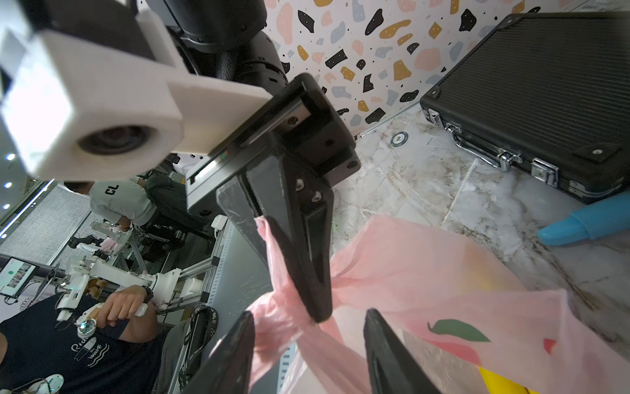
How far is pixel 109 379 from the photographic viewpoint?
0.806 m

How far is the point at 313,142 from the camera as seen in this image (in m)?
0.126

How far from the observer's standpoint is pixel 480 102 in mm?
358

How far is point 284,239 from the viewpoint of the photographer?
103 mm

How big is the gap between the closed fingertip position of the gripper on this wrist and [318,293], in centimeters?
1.1

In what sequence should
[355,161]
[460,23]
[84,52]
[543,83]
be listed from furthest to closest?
[460,23] → [543,83] → [355,161] → [84,52]

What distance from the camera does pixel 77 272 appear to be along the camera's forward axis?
0.883 metres

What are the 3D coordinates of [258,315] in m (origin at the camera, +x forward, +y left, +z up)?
(0.095, 0.022, -0.048)

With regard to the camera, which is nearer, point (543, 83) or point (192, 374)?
point (543, 83)

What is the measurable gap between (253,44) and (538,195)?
39.6 centimetres

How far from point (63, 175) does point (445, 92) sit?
1.674 feet

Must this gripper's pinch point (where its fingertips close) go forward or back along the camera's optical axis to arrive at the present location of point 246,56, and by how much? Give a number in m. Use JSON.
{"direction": "forward", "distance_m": 0.058}

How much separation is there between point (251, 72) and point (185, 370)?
2.354 ft

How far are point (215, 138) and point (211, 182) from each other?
0.023 metres

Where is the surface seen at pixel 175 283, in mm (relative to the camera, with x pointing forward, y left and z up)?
(912, 560, -337)

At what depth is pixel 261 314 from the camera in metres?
0.095

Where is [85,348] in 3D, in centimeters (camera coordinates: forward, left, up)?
(80.7, 82.4, -52.1)

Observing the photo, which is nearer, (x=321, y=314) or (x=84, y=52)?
(x=84, y=52)

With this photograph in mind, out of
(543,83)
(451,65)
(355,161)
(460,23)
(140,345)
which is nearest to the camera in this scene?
(355,161)

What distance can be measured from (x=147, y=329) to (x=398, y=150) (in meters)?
1.021

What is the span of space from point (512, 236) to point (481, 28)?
1.489ft

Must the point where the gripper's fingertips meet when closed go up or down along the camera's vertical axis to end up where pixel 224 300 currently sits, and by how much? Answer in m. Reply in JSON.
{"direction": "down", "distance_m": 0.246}

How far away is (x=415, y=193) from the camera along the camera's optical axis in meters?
0.427

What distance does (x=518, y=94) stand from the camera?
323 millimetres

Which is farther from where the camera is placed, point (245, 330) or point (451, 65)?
point (451, 65)

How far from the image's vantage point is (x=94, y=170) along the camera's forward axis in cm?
6.6

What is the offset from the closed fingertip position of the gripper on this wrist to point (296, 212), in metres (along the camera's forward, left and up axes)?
(0.012, 0.007, 0.043)
